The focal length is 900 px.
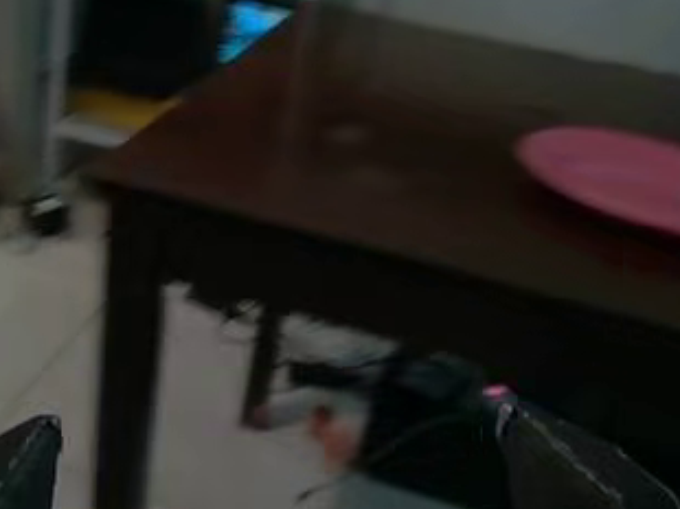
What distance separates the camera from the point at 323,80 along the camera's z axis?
90.9cm

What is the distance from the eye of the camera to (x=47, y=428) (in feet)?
0.336

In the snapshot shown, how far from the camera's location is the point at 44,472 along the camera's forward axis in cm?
9.7

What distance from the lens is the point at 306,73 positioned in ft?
3.002

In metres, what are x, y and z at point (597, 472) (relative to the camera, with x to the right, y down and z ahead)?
(0.026, 0.022, 0.094)

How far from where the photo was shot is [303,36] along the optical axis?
3.403 feet

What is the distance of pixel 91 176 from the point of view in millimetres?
648

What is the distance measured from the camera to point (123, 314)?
0.691m

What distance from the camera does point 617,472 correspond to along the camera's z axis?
9.3 cm

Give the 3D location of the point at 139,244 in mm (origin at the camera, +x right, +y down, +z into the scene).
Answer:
(-148, -8, 662)

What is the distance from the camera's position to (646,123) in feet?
3.084
